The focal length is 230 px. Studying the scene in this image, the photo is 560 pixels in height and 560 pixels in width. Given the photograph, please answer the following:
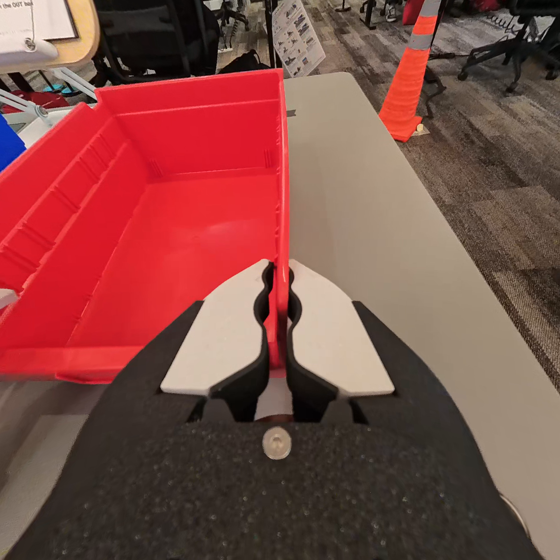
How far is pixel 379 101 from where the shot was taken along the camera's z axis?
1.875 metres

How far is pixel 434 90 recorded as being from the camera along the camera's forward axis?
189.3 centimetres

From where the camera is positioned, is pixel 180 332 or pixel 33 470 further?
pixel 33 470

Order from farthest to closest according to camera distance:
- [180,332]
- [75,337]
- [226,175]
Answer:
[226,175] → [75,337] → [180,332]

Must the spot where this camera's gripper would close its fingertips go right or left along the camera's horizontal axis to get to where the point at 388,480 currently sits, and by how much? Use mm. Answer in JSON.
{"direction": "right", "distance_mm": 21}

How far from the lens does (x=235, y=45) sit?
3.052 m

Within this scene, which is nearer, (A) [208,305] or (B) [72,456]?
(B) [72,456]

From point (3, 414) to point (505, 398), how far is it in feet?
1.203

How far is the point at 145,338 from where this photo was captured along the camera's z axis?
20.0cm

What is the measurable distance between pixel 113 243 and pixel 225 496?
0.951ft

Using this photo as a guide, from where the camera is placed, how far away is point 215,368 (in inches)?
2.69

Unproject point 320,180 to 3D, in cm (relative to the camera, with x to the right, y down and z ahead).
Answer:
(5.3, -13.1, 30.7)

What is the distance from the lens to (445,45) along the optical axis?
2.424 m

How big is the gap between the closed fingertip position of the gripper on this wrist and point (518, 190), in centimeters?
170.1

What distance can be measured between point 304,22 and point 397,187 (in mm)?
2189

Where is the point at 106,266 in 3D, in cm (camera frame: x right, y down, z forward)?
(-18.3, -1.5, 24.8)

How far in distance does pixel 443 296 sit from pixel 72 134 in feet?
1.237

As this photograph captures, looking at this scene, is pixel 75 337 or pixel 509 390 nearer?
pixel 509 390

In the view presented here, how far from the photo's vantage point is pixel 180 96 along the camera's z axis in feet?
0.873

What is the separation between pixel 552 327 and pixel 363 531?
1256 mm

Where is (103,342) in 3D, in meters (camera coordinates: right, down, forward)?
(-0.151, 0.054, 0.201)

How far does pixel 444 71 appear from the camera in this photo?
6.854 feet

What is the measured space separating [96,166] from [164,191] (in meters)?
0.078

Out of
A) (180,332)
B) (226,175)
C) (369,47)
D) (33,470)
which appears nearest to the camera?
(180,332)

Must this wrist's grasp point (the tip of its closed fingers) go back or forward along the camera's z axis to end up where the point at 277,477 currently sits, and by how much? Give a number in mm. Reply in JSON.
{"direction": "back", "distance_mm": 99}

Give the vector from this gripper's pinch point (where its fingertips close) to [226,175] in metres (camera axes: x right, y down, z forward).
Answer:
(-0.073, -0.134, 0.179)

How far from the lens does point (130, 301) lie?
22.2cm
